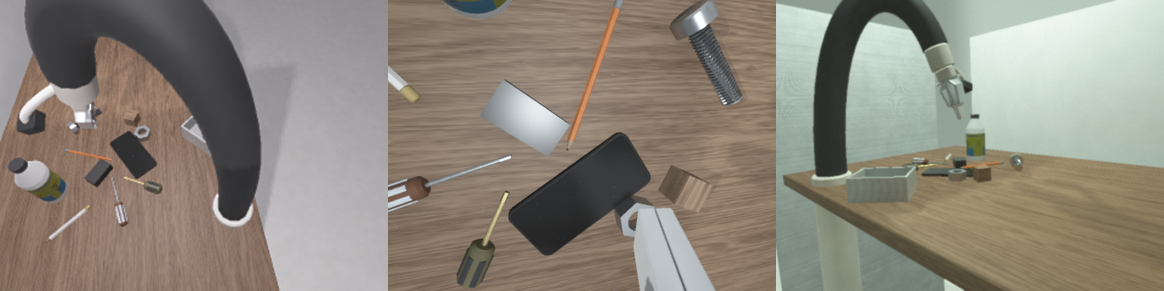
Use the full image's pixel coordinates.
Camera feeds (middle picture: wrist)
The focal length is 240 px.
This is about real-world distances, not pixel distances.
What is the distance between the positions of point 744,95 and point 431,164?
32.3cm

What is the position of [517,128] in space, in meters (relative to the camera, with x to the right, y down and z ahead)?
(-0.052, -0.013, 0.192)

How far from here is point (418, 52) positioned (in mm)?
184

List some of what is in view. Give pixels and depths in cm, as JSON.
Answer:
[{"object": "screwdriver", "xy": [480, 253], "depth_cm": 21.2}, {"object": "phone", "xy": [580, 194], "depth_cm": 23.6}, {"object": "pencil", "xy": [596, 66], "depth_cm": 20.9}, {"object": "bolt", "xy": [708, 47], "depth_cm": 20.8}, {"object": "nut", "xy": [627, 210], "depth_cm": 23.9}, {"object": "cube", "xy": [684, 189], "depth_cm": 23.2}]

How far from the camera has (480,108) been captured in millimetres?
203

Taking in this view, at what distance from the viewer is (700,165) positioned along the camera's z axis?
27.0 centimetres

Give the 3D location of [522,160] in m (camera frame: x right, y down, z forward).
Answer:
(-0.055, 0.014, 0.223)

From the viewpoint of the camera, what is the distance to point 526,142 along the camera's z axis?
197 mm

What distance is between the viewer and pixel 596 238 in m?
0.264

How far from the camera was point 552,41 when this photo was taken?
0.664 feet

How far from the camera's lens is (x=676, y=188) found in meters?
0.241

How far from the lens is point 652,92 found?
0.234 metres
